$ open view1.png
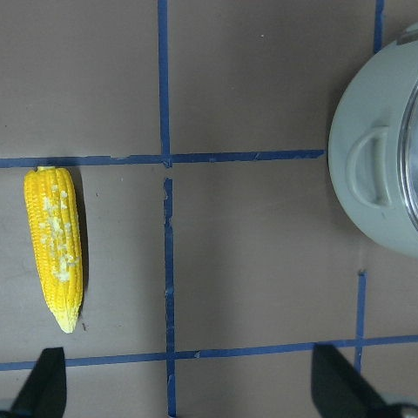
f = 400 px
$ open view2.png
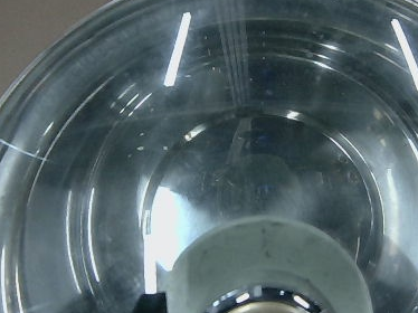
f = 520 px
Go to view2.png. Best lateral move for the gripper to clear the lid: left.
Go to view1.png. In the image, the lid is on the right.
